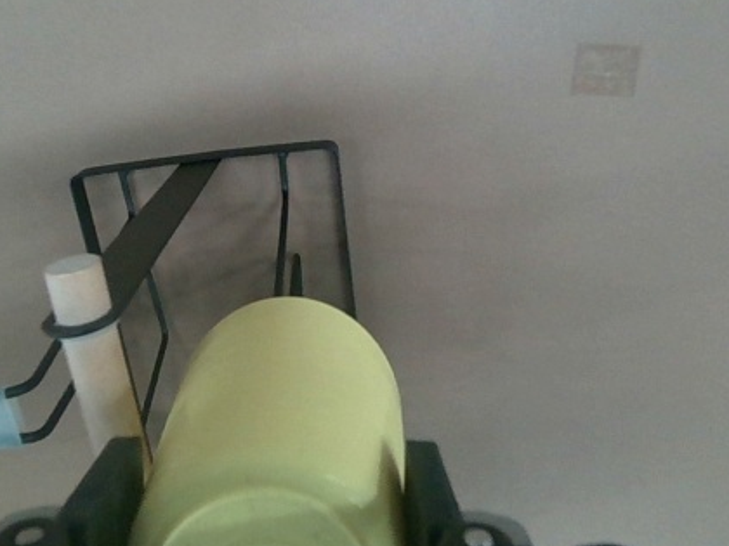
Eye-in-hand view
Are the camera and the surface at <84, 87> more than 0.1 m apart? -> Yes
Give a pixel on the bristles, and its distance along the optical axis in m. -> I'd need a view that shows the bristles, and this one doesn't.
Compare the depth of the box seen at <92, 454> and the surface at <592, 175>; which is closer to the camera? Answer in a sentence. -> I don't see any box in this image.
